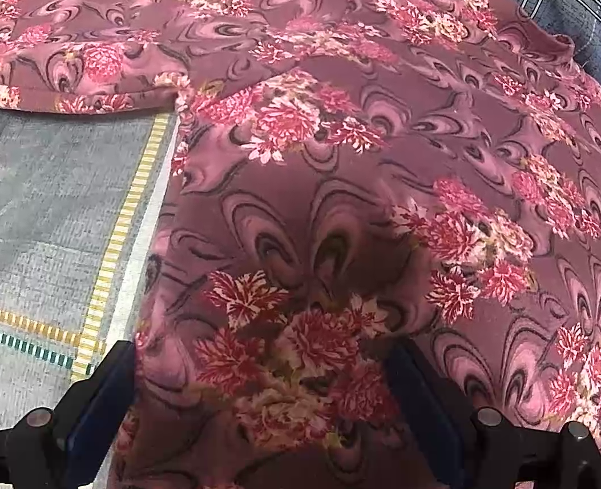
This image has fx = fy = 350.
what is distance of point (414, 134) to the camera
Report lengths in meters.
0.153 meters
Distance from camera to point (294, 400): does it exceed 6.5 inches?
No
